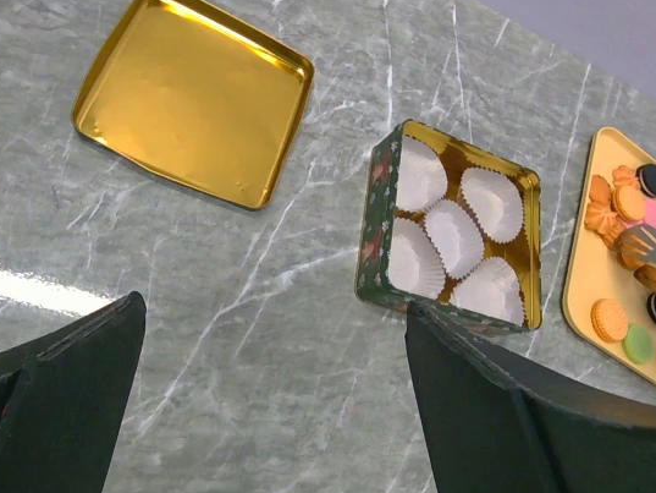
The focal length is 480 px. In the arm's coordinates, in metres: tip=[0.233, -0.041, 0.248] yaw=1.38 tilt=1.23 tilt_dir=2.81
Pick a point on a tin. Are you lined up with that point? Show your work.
Tin: at (382, 218)
Going straight down, the gripper lands at: (163, 367)
Gap right in the image ≈ 0.171 m
Gap up in the image ≈ 0.134 m
Image right, in the arm's axes = (cos(yaw), sin(yaw)) = (cos(1.38), sin(1.38)) = (0.190, 0.982)
Image up, in the arm's axes = (-sin(yaw), cos(yaw)) = (-0.982, 0.190)
Move = gap right × image right + gap up × image up = 0.171 × (0.190, 0.982) + 0.134 × (-0.982, 0.190) = (-0.099, 0.193) m
New position = tip + move = (0.233, -0.041) + (-0.099, 0.193) = (0.134, 0.152) m
Length of the move = √((-0.099)² + 0.193²) = 0.217 m
Lined up (within 0.02 m)? 0.217 ≥ 0.02, so no
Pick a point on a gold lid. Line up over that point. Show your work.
Gold lid: at (191, 96)
Going straight down, the gripper lands at: (163, 367)
Gap right in the image ≈ 0.000 m
Gap up in the image ≈ 0.237 m
Image right, in the arm's axes = (cos(yaw), sin(yaw)) = (cos(1.38), sin(1.38)) = (0.190, 0.982)
Image up, in the arm's axes = (-sin(yaw), cos(yaw)) = (-0.982, 0.190)
Move = gap right × image right + gap up × image up = 0.000 × (0.190, 0.982) + 0.237 × (-0.982, 0.190) = (-0.233, 0.045) m
New position = tip + move = (0.233, -0.041) + (-0.233, 0.045) = (0.000, 0.004) m
Length of the move = √((-0.233)² + 0.045²) = 0.237 m
Already lined up (within 0.02 m)? 0.237 ≥ 0.02, so no
